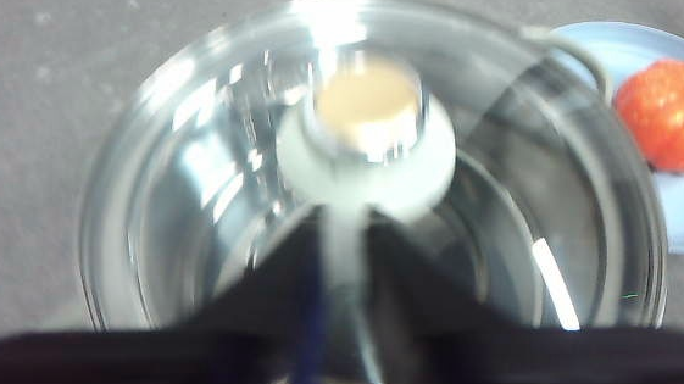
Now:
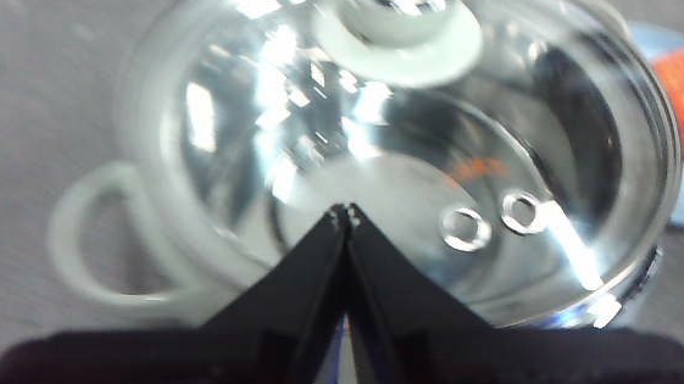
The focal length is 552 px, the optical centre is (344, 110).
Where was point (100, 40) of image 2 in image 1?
[62, 81]
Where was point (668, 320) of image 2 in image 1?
hidden
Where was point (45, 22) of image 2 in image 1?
[2, 64]
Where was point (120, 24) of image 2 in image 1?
[80, 60]
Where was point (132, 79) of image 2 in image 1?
[85, 205]
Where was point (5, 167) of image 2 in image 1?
out of view
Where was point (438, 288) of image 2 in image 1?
on the gripper
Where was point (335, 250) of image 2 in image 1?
on the gripper
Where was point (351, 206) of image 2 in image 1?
on the gripper
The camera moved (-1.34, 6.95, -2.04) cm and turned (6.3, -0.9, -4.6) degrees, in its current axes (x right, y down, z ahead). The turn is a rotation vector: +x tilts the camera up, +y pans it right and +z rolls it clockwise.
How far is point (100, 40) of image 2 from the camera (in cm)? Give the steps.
Same point in image 1: (62, 81)
Lens distortion: small
Without the rotation = (62, 81) rotated by (-6.3, 0.9, 4.6) degrees = (74, 120)
Disparity in y = 120 - 40 = 80 px
Pixels from centre = 120 - 110 = 10 px
Depth = (focal length * move down - pixels from centre * move ahead) / disparity = (552 * 6.95 - 10 * (-2.04)) / 80 = (3836.4 - (-20.4)) / 80 = 3856.8 / 80 = 48.2 cm
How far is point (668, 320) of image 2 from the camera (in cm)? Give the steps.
Same point in image 1: hidden, so can't triangulate
Estimated depth ≈ 32.0 cm
